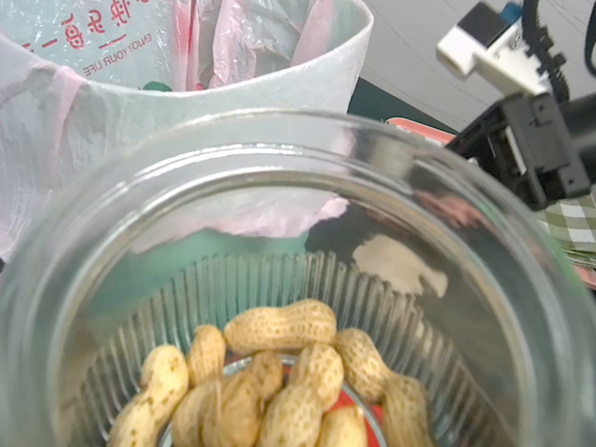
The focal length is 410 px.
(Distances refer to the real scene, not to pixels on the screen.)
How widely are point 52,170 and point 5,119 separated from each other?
0.025m

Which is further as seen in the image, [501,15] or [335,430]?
[501,15]

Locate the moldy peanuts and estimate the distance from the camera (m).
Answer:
(274,418), 0.085 m

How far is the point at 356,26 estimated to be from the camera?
0.254 metres

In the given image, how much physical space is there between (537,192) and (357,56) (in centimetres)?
12.7

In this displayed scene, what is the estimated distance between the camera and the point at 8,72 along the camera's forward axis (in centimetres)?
14.2

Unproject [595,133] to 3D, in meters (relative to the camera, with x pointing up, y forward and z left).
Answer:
(0.050, 0.243, -0.171)

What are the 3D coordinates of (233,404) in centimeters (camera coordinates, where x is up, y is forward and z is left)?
(-3.6, 9.5, 1.4)

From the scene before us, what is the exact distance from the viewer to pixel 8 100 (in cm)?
14.7

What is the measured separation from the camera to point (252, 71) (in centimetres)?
32.2

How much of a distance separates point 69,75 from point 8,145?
4.9cm

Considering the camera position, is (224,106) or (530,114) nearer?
(224,106)

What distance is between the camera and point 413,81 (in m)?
0.782

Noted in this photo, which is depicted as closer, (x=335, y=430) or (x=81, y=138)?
(x=335, y=430)

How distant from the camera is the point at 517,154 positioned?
243 millimetres

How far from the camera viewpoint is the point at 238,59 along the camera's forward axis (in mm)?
319

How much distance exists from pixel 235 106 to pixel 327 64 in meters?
0.057

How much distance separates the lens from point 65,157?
0.513 ft

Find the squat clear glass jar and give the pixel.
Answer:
(24, 347)
